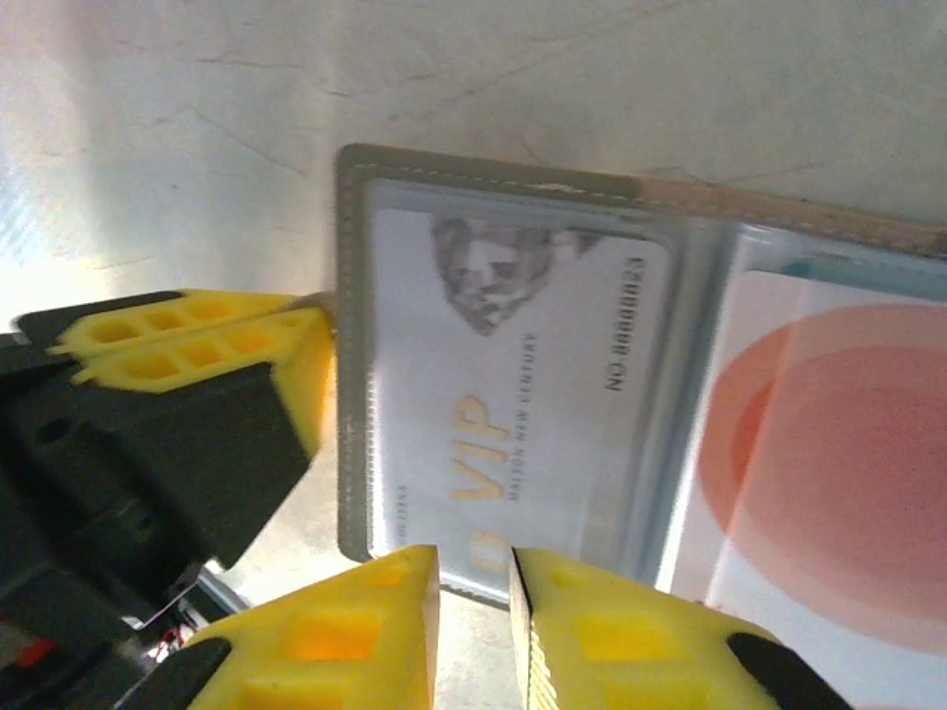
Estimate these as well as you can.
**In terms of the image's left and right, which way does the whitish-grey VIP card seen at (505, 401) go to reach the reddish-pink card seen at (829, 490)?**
right

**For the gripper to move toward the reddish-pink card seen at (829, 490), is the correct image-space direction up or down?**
up

